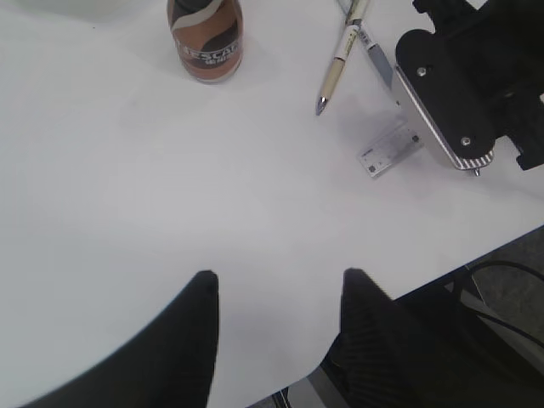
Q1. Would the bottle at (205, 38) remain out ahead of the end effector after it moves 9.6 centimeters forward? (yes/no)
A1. yes

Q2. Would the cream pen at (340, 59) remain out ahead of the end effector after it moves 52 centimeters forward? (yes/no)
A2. no

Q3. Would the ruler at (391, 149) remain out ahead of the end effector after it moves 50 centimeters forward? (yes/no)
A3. no

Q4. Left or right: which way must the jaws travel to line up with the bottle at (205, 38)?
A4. Hmm, left.

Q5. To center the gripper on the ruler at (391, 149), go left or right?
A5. right

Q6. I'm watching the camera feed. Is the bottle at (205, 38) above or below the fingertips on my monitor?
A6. In the picture, the bottle at (205, 38) is above the fingertips.

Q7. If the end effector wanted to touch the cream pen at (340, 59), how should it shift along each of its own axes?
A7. Move the gripper 59 millimeters right, 45 millimeters up and 309 millimeters forward.

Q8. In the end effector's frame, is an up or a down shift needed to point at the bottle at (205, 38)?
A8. In gripper coordinates, the vertical direction toward the bottle at (205, 38) is up.

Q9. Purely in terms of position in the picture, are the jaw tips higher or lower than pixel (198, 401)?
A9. The jaw tips are higher in the picture.

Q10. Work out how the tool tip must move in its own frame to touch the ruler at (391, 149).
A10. Measured from the fingertips in the gripper's own frame, the ruler at (391, 149) lies 109 millimeters right, 34 millimeters down and 287 millimeters forward.

